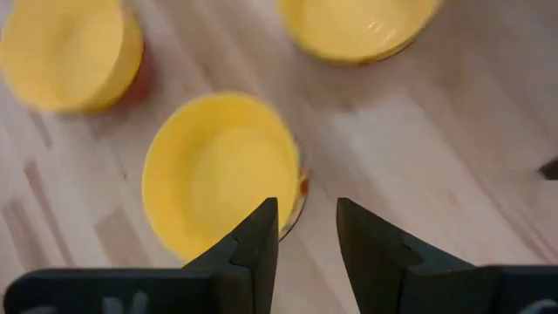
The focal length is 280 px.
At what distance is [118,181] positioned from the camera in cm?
28.9

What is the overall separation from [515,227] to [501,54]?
152 millimetres

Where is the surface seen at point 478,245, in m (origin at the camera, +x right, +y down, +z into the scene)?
(0.167, 0.073, 0.235)

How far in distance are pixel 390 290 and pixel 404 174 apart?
8.09 inches

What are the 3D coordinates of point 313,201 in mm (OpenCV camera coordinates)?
(30, 40, 259)

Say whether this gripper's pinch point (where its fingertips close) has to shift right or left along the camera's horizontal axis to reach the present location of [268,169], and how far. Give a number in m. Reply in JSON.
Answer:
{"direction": "left", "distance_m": 0.020}

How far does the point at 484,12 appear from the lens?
0.844 feet

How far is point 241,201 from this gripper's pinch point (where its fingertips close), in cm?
13.8

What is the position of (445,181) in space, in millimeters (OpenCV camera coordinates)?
(144, 20, 245)

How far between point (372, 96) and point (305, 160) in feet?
0.283

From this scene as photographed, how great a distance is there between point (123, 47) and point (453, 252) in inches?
12.54

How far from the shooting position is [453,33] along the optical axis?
25.9 cm

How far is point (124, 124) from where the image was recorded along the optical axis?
0.296m

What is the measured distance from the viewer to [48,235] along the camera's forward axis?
29.3 cm

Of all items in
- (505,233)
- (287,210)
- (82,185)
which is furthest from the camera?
(82,185)

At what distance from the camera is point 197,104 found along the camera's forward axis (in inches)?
8.37

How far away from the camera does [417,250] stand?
65mm

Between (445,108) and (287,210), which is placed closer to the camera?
(287,210)

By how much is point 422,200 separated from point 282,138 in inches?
5.41

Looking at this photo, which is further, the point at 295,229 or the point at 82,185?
the point at 82,185

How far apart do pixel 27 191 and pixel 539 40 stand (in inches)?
20.68

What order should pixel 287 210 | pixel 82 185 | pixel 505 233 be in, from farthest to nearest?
pixel 82 185
pixel 505 233
pixel 287 210

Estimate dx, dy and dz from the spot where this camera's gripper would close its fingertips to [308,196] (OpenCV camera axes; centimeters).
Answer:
(1.5, 1.7, 15.1)

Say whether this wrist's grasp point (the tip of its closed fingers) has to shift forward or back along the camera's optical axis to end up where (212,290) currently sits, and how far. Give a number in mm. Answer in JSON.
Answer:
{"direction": "back", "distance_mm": 73}

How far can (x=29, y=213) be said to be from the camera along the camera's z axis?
0.299 m

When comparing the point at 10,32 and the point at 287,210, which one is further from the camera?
the point at 10,32

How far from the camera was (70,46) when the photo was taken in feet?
0.895
